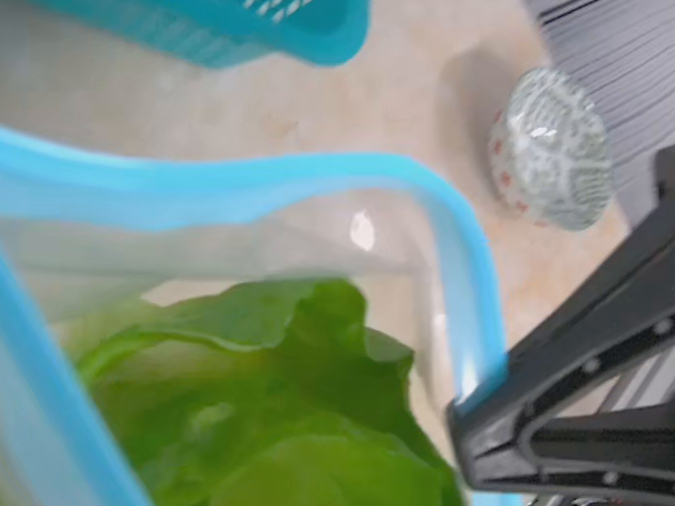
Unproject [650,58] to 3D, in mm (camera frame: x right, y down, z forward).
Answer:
(281, -160, 582)

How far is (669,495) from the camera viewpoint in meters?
0.12

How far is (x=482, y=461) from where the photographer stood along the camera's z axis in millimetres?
125

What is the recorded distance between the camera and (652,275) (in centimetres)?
11.6

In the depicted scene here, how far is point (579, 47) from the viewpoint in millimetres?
620

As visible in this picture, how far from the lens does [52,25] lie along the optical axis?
1.217 ft

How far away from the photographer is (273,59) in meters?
0.43

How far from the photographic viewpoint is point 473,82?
0.53m

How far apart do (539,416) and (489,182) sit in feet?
1.35

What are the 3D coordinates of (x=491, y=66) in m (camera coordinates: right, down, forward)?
(0.127, -0.136, 0.538)

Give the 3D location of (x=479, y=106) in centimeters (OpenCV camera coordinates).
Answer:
(11.5, -10.4, 52.3)

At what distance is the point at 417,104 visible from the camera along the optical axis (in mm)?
489

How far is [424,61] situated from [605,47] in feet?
0.69

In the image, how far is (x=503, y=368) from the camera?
0.13 m
